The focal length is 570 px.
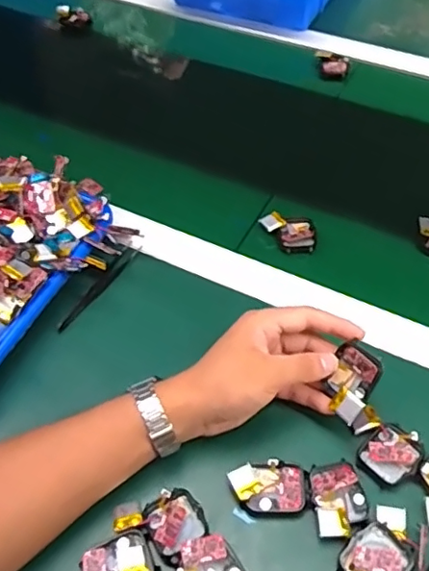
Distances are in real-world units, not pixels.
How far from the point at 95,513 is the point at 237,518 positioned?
99mm

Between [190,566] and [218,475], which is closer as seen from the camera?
[190,566]

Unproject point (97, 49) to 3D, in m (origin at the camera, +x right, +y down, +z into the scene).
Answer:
(-0.364, -0.736, 1.785)

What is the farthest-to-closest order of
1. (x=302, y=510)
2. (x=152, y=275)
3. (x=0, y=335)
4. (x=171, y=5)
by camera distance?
(x=171, y=5), (x=152, y=275), (x=0, y=335), (x=302, y=510)

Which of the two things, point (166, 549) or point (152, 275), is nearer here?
point (166, 549)

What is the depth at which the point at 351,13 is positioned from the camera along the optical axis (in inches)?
38.10

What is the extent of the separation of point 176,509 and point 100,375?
5.64 inches

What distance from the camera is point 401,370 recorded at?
0.47 meters

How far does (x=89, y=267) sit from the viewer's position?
1.694 feet

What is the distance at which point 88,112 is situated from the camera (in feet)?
6.32

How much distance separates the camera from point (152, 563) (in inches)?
15.09

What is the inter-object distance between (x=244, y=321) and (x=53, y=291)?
18.0 centimetres

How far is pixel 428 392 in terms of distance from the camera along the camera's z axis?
468 mm

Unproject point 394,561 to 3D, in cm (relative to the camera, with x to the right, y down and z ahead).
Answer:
(11.8, 18.1, 37.5)

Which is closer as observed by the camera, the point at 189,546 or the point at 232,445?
the point at 189,546

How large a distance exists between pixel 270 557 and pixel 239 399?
109 millimetres

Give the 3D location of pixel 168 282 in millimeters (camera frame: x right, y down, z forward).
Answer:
(-44, -3, 547)

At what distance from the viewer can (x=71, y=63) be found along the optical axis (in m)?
1.79

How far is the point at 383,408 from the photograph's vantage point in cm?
47.2

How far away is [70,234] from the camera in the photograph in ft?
1.71

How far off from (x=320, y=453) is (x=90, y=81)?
1.72m

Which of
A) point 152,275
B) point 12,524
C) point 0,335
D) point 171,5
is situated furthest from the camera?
point 171,5

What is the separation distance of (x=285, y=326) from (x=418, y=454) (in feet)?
0.44
